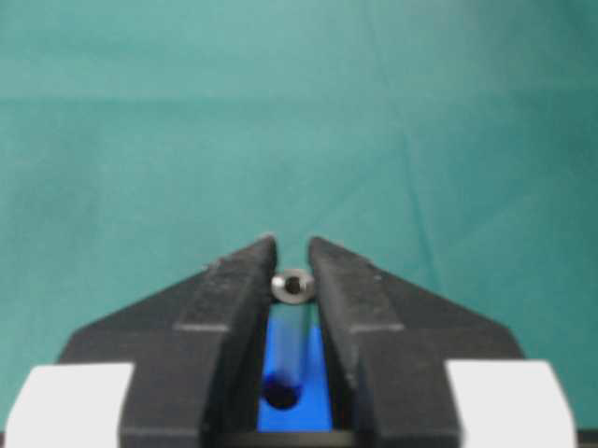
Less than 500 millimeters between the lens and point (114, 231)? yes
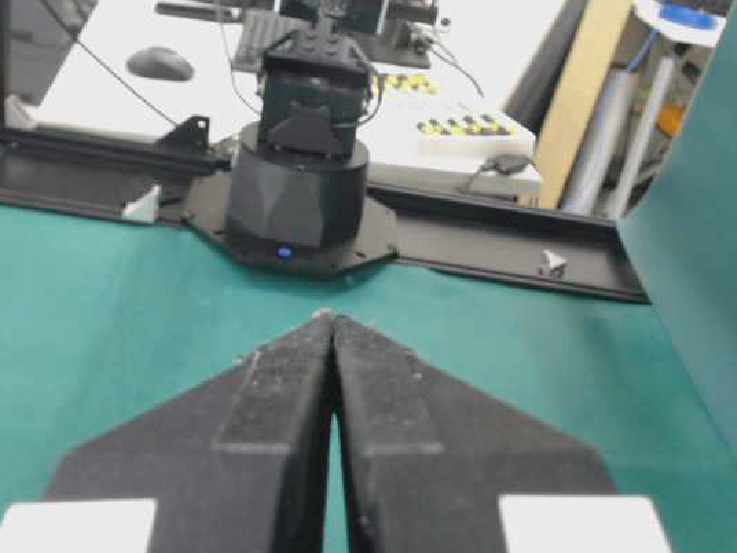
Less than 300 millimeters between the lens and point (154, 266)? no
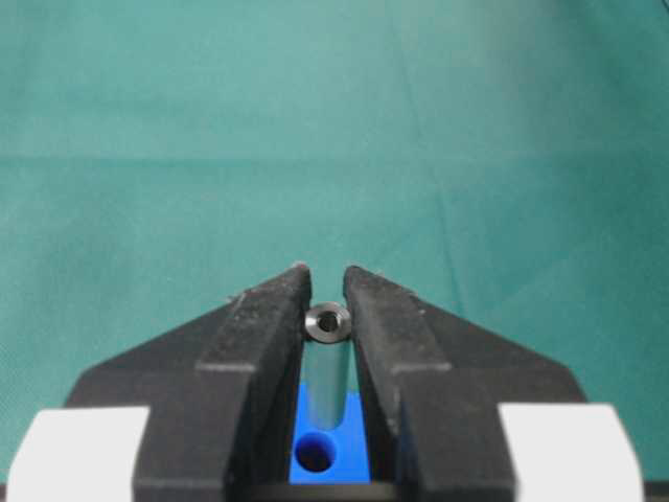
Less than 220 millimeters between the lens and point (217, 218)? no
